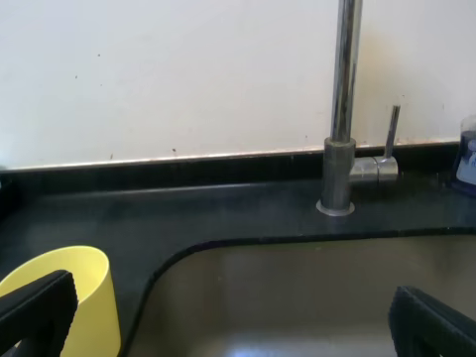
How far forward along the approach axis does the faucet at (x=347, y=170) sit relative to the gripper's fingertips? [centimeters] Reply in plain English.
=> Ignoring sideways offset, the faucet at (x=347, y=170) is ahead of the fingertips along the approach axis by 27.8 centimeters.
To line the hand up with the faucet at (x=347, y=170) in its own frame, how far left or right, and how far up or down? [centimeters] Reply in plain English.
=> To center the faucet at (x=347, y=170) on the tool axis, the gripper moves 13.1 centimeters to the right and 9.4 centimeters down.
